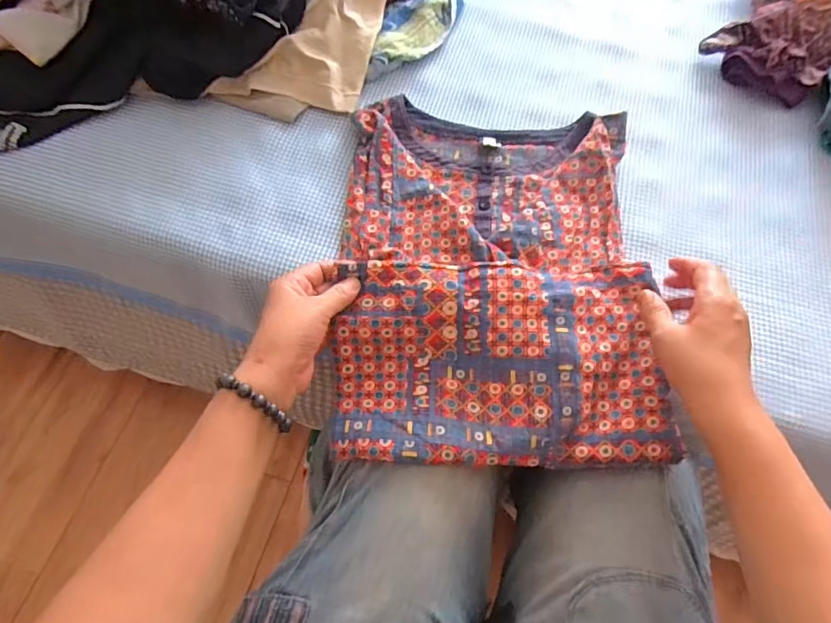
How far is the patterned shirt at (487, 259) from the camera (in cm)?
46.1
